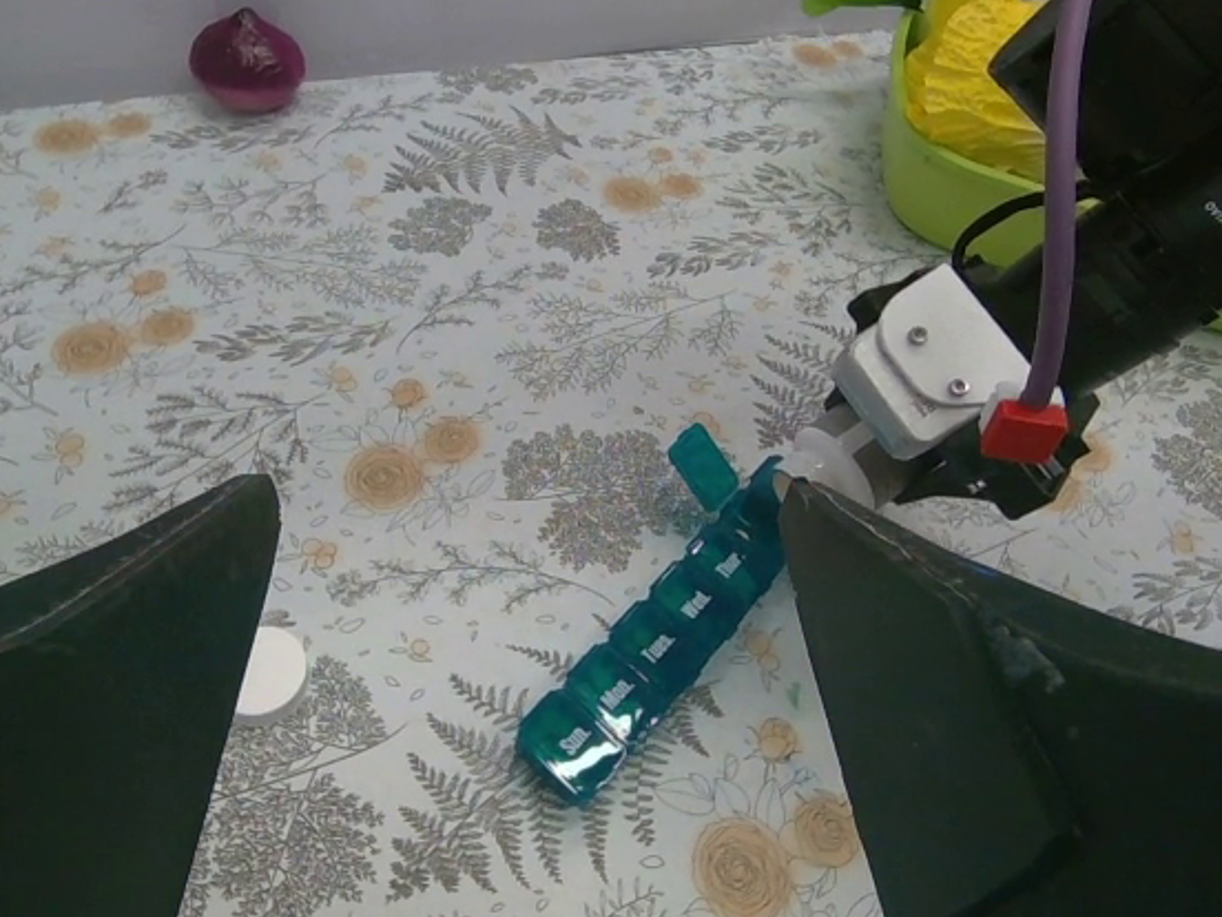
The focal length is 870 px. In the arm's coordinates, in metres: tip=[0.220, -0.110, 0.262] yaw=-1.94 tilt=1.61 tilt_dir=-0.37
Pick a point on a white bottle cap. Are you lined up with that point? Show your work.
White bottle cap: at (277, 670)
Where the gripper would land if lowered vertically: (448, 864)
Gap right in the image ≈ -0.077 m
Gap up in the image ≈ 0.069 m
Image right, in the arm's axes = (cos(yaw), sin(yaw)) = (cos(-1.94), sin(-1.94)) = (-0.361, -0.933)
Image up, in the arm's axes = (-sin(yaw), cos(yaw)) = (0.933, -0.361)
Move = gap right * image right + gap up * image up = -0.077 * (-0.361, -0.933) + 0.069 * (0.933, -0.361) = (0.092, 0.047) m
Target = tip + move = (0.220, -0.110) + (0.092, 0.047) = (0.312, -0.063) m
Distance to move = sqrt(0.092^2 + 0.047^2) = 0.103 m
Lined up (within 0.02 m)? 0.103 >= 0.02, so no
